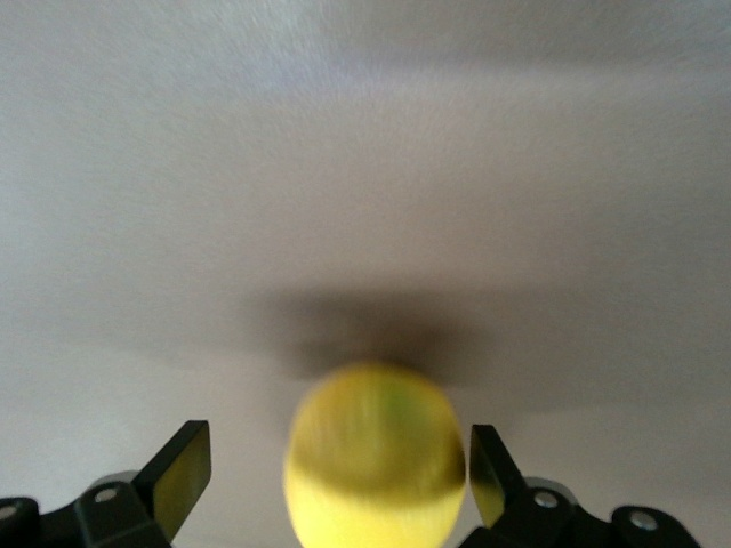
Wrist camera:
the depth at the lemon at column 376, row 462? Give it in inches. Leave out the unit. 5.2
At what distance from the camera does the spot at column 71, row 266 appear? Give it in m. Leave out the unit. 0.177
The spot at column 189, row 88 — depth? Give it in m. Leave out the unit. 0.130
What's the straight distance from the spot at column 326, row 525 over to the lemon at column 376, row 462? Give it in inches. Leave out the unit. 1.0
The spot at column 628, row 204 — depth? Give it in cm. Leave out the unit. 12.5
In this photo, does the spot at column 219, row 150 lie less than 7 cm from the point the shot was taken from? Nope
